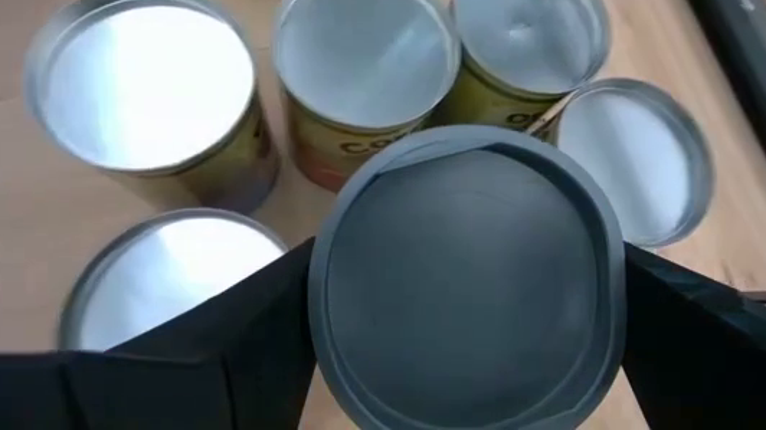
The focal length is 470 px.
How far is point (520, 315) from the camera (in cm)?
9.4
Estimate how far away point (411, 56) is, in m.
0.174
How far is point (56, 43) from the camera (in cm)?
15.0
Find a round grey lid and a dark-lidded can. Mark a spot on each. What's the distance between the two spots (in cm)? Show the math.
Round grey lid: pixel (465, 291), depth ~ 9.5 cm
Dark-lidded can: pixel (530, 15), depth ~ 18.6 cm
Offset across the image ~ 9.4 cm
Depth offset = 18.6 - 9.5 = 9.1 cm
Total distance = sqrt(offset across the image**2 + depth offset**2) = sqrt(9.4**2 + 9.1**2) = 13.1 cm
